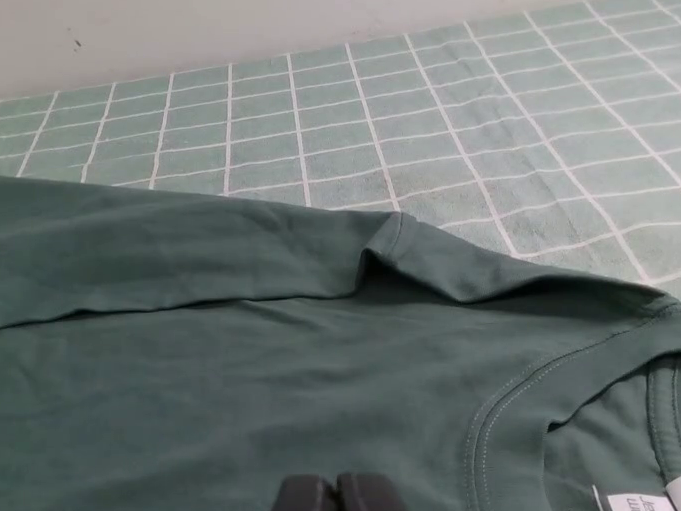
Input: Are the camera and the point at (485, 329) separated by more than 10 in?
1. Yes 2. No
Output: 1. Yes
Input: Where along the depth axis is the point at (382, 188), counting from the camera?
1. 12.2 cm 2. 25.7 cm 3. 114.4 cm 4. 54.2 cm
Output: 4. 54.2 cm
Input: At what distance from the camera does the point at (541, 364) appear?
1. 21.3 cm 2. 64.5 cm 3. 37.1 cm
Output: 3. 37.1 cm
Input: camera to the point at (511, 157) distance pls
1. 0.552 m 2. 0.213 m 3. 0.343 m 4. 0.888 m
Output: 1. 0.552 m
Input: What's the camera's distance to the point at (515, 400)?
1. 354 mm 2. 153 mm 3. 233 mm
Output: 1. 354 mm
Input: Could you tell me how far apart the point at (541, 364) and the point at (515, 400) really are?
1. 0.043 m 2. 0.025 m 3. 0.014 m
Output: 2. 0.025 m
